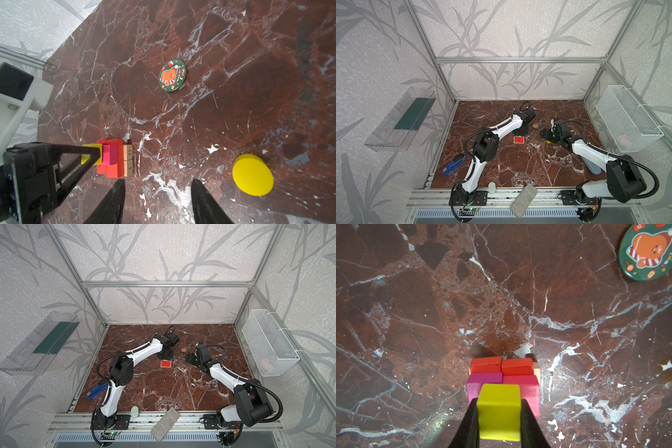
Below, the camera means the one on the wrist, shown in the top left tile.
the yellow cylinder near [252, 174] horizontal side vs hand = right
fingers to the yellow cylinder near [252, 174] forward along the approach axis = 0.7 inches
